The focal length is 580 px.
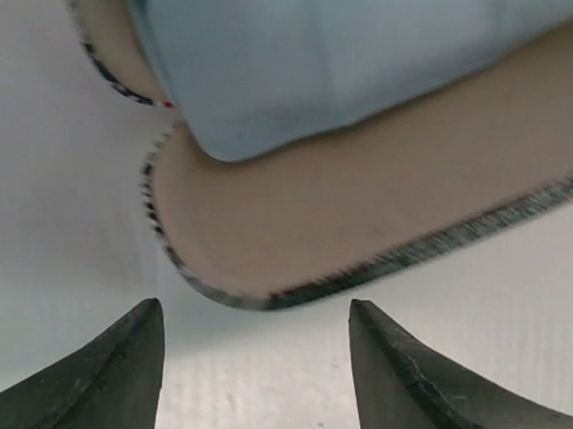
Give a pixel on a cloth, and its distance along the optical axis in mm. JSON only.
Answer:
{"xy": [335, 16], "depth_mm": 140}

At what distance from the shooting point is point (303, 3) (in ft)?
0.445

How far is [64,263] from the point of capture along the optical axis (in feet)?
0.489

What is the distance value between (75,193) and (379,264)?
8.2 cm

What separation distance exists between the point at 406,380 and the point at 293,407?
0.292 feet

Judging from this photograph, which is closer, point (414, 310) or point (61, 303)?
point (61, 303)

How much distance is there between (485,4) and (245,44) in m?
0.062

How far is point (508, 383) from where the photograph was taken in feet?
0.627

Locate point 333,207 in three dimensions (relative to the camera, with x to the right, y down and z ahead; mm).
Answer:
(10, -1, 127)

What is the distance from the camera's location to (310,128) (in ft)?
0.486

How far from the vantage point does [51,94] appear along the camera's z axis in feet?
0.467

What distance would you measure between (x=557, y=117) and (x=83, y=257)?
0.123m

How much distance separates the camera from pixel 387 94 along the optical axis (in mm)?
152

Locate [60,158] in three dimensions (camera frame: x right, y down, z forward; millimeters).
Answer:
(-58, -14, 145)

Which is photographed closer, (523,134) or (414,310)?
(523,134)

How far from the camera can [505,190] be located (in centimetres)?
12.3

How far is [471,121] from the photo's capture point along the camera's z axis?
14.4 cm
